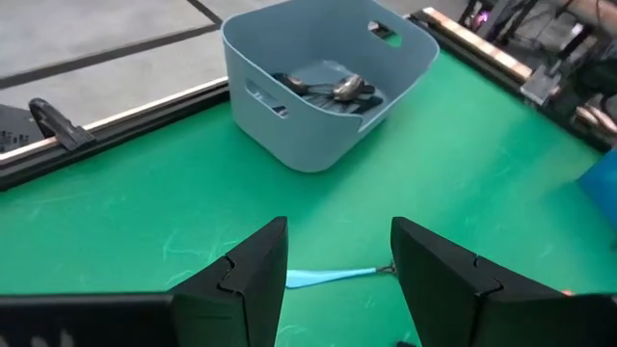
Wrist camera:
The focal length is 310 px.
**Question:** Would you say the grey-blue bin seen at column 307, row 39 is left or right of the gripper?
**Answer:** left

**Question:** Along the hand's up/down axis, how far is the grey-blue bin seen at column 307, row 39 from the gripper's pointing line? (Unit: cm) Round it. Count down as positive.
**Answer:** -9

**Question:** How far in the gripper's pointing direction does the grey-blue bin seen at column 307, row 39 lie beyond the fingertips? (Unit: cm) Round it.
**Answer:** 41

